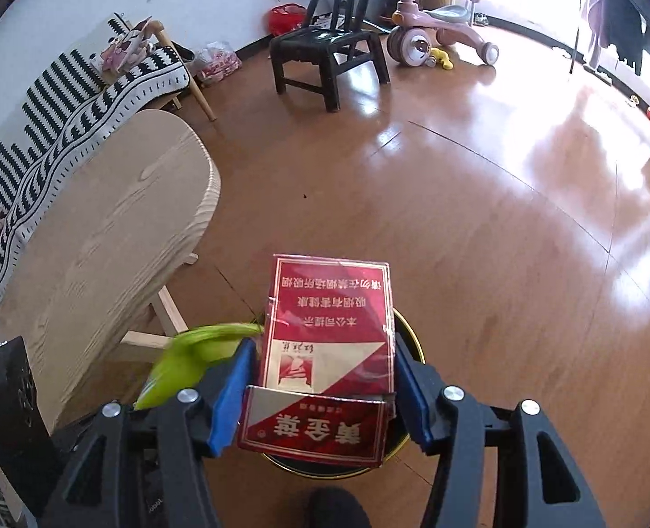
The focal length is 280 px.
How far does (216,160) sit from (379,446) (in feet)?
3.684

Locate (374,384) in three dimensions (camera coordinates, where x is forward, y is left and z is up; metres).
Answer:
(0.095, -0.019, -0.045)

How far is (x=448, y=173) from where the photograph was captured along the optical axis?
730mm

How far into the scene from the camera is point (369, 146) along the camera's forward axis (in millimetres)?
839

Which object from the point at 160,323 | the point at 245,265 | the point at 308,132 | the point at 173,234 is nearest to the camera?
the point at 173,234

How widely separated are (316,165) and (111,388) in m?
0.996

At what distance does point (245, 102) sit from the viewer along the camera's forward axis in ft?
3.947

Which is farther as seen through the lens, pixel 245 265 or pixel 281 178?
pixel 281 178

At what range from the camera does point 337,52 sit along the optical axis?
84.5 centimetres

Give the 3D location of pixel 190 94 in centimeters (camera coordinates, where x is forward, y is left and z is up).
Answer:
(152.0, 96.1, 123.4)

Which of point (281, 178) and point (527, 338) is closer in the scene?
point (527, 338)

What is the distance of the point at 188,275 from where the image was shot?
75.0 cm

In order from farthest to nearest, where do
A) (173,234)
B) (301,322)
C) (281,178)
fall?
1. (281,178)
2. (173,234)
3. (301,322)

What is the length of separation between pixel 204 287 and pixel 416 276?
1.842 ft

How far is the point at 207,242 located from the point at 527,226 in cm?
94.3

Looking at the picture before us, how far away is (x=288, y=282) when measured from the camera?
117mm

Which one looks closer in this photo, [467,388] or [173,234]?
[173,234]

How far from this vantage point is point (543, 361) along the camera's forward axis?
0.446m

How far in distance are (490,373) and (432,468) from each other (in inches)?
9.22

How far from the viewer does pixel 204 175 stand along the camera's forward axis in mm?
227

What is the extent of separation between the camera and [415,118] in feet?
2.864

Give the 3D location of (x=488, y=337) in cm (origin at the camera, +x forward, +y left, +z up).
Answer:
(51.0, -36.2, -15.8)

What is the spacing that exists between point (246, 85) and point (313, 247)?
128.9 centimetres
